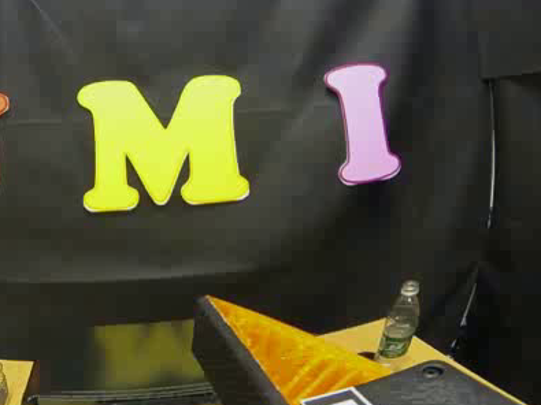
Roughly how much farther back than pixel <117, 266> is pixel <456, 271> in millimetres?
218
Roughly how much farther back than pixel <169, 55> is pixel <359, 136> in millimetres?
138
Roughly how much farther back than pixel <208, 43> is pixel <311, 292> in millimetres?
134
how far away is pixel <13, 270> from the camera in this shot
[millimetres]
713
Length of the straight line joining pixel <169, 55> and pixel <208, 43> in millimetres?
89
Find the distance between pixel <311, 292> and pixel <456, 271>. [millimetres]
377
